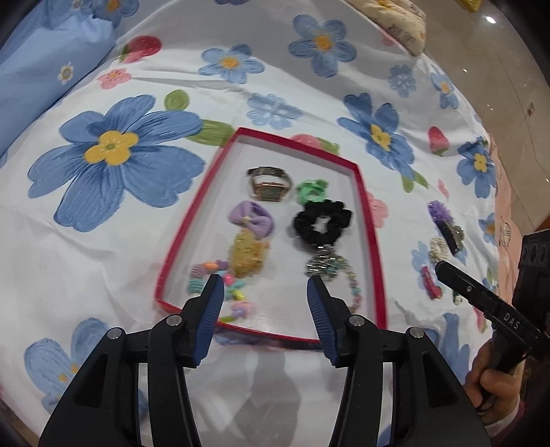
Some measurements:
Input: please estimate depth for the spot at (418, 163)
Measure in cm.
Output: 51
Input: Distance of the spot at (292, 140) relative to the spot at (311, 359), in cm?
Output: 31
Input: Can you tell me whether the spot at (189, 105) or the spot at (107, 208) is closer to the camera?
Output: spot at (107, 208)
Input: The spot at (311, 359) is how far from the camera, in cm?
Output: 14
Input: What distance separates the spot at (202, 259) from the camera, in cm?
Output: 20
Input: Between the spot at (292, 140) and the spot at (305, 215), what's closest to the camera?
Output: spot at (305, 215)
